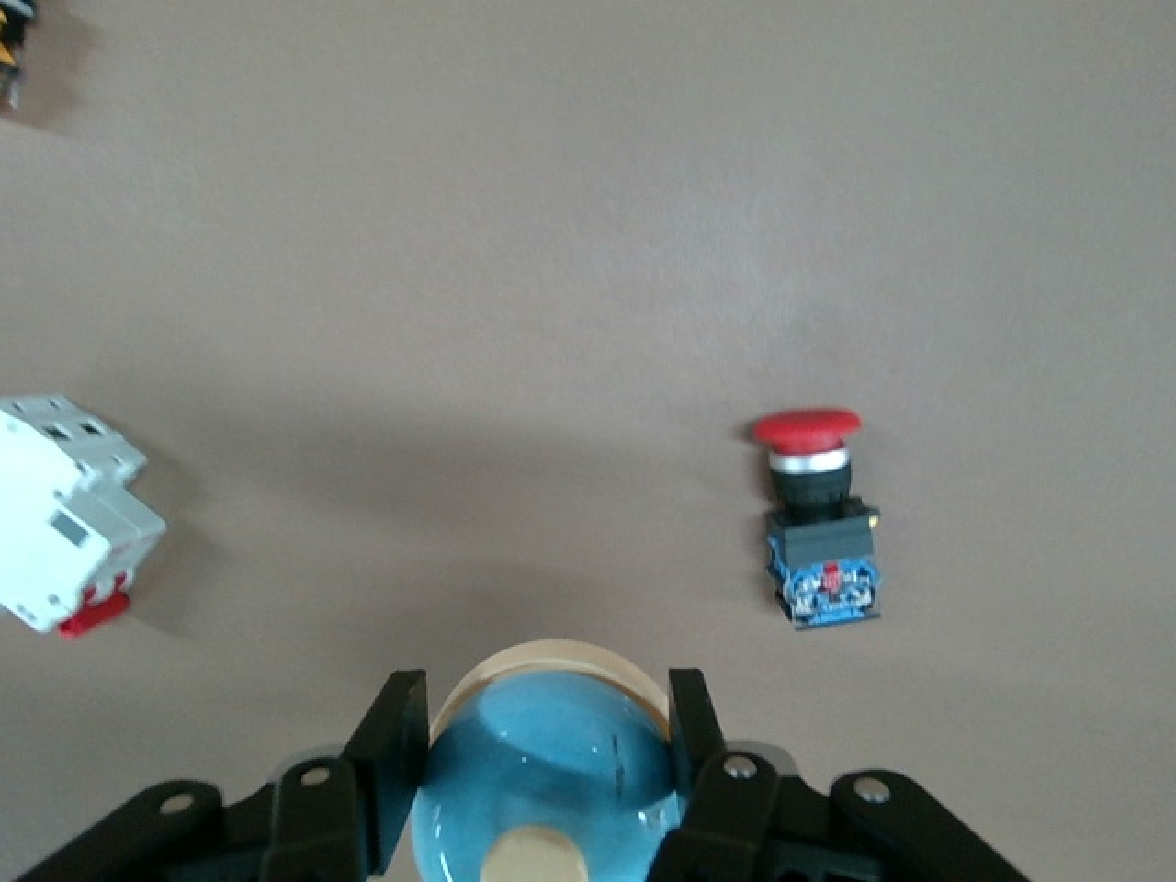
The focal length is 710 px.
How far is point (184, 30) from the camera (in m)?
0.266
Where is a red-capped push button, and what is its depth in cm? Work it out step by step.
Position in the image: (798, 432)
Edges: (754, 436), (858, 429)
Size in pixels = sqrt((858 - 754)^2 + (436 - 429)^2) = 104 px
Physical size ≈ 3.6 cm
Depth = focal length * physical size / size in pixels = 710 * 3.6 / 104 = 24.6 cm
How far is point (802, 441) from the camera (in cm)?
25.3
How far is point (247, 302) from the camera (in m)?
0.278
